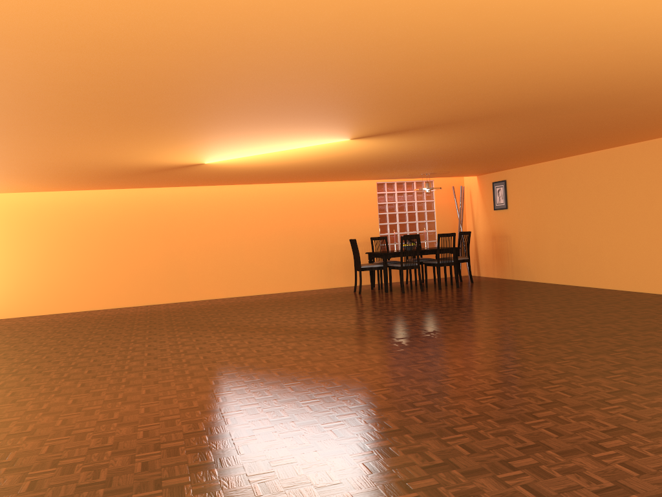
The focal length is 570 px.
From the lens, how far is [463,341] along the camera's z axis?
4493 millimetres

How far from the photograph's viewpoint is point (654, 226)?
6.39 meters

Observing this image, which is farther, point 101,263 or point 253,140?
point 101,263

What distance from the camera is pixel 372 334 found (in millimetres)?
5016

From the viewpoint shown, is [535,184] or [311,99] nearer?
[311,99]

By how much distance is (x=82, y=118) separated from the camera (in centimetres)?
353

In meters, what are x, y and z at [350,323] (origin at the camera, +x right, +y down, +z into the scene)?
(0.20, 0.75, 5.69)

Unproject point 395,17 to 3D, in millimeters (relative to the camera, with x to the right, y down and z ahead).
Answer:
(244, -877, 2174)

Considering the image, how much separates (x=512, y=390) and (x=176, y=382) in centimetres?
209

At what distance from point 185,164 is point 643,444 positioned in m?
4.85

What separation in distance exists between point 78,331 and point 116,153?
8.00ft

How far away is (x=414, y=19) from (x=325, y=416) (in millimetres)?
1876

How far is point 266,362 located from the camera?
418cm

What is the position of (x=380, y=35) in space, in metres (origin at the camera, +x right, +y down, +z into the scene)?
(0.20, -0.88, 2.37)

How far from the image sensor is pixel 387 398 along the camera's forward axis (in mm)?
3096

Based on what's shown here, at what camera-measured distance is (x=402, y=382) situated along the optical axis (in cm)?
341

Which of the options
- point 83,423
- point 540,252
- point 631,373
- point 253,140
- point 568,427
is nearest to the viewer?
point 568,427

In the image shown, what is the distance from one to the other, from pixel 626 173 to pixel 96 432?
6283 mm

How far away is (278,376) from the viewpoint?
3748 mm

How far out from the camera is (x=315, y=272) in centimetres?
937

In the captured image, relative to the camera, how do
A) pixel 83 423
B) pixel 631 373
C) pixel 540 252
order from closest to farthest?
1. pixel 83 423
2. pixel 631 373
3. pixel 540 252

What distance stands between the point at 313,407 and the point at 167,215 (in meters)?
6.28

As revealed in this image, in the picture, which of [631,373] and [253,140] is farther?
[253,140]
